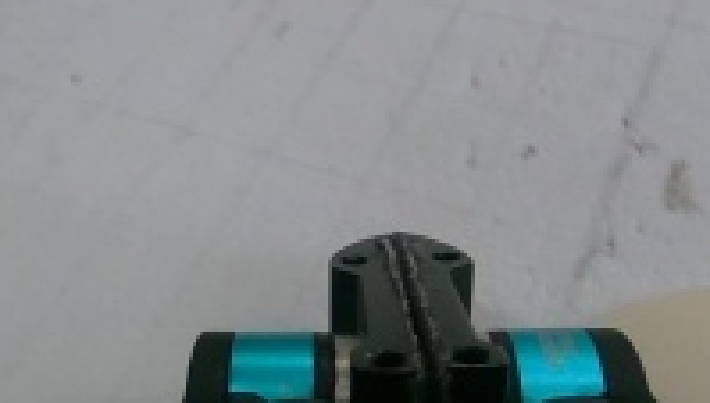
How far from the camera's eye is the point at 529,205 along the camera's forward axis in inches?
5.27

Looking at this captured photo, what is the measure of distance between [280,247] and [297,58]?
47 mm

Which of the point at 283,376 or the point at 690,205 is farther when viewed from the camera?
the point at 690,205

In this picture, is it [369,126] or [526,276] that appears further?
[369,126]

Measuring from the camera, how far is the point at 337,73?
0.520 ft

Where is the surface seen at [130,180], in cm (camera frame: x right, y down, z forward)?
(-4.3, -0.4, 14.6)

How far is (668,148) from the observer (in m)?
0.139

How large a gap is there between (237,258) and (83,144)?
45 mm

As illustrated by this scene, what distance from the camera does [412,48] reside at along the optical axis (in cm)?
16.1

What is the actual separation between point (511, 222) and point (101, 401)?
2.87 inches

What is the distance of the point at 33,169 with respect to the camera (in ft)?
0.494

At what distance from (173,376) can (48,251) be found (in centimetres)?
3.7

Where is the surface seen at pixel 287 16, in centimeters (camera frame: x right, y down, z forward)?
(-1.5, -4.0, 17.1)

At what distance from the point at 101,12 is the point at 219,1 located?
0.028 meters

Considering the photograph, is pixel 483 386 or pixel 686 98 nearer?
pixel 483 386

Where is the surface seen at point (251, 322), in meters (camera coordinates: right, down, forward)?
(-0.017, 0.020, 0.124)

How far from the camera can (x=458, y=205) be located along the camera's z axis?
0.444 ft

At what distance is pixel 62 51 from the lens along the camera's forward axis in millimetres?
172

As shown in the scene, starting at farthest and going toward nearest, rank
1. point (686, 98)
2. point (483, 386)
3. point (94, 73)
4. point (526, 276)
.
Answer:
point (94, 73) → point (686, 98) → point (526, 276) → point (483, 386)

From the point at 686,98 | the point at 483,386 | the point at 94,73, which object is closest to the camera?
the point at 483,386

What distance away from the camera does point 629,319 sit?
0.390 feet

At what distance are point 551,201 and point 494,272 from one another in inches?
0.69

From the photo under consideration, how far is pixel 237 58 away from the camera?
6.47 inches
